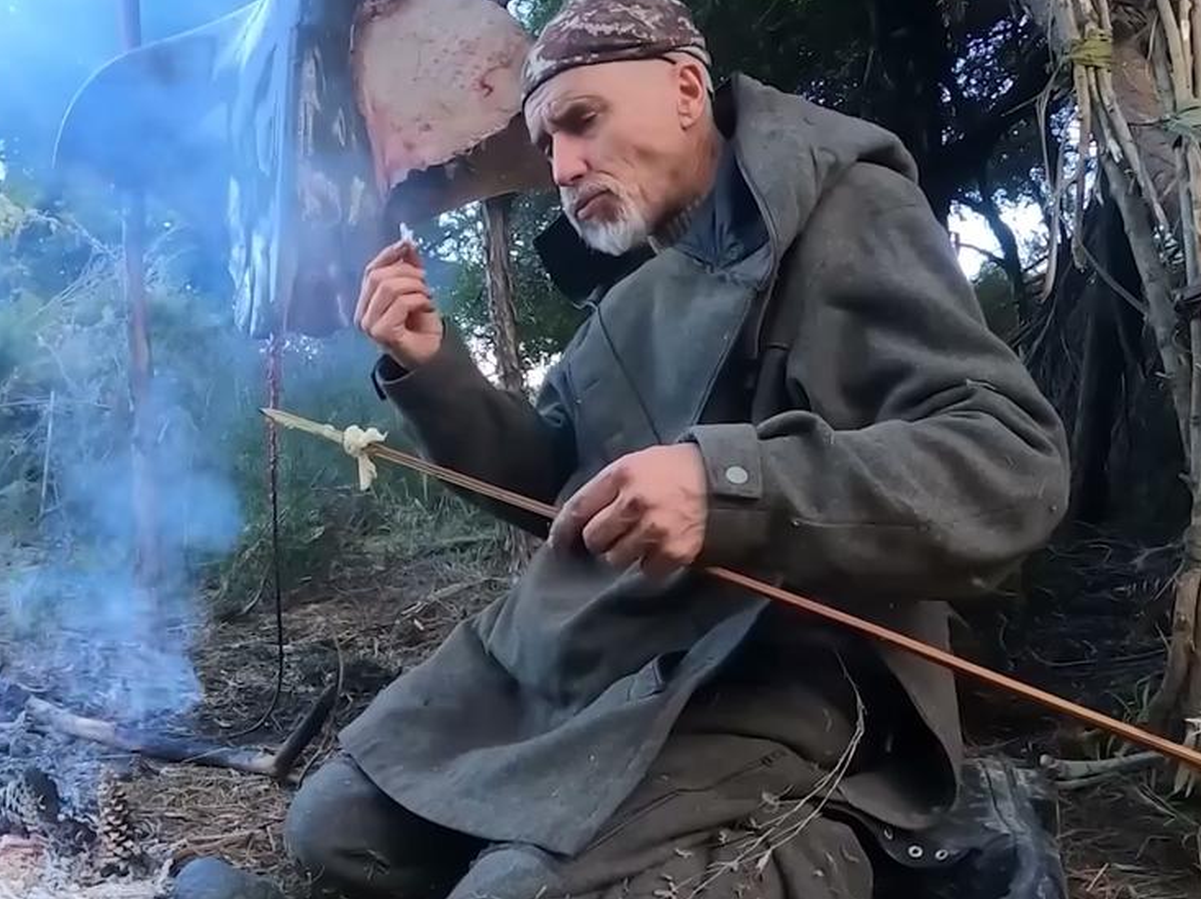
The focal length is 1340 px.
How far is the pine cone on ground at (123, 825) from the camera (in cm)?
217.6
